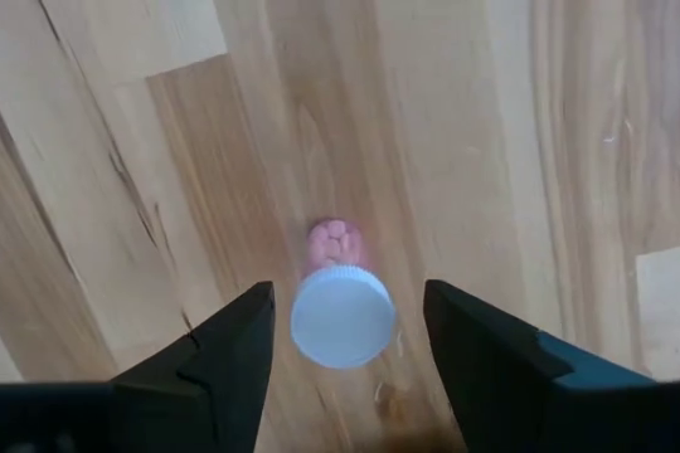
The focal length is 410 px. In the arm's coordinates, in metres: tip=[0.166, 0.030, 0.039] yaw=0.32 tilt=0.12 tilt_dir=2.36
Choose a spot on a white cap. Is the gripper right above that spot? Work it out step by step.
White cap: pixel (341, 312)
Where the gripper would land: (357, 296)
Gap right in the image ≈ -0.004 m
Gap up in the image ≈ -0.001 m
Image right, in the arm's axes = (cos(yaw), sin(yaw)) = (cos(0.32), sin(0.32)) = (0.949, 0.315)
Image up, in the arm's axes = (-sin(yaw), cos(yaw)) = (-0.315, 0.949)
Move = gap right × image right + gap up × image up = -0.004 × (0.949, 0.315) + (-0.001) × (-0.315, 0.949) = (-0.003, -0.002) m
Goal = tip + move = (0.166, 0.030) + (-0.003, -0.002) = (0.163, 0.028) m
Length of the move = √((-0.003)² + (-0.002)²) = 0.004 m
Lined up (within 0.02 m)? 0.004 < 0.02, so yes
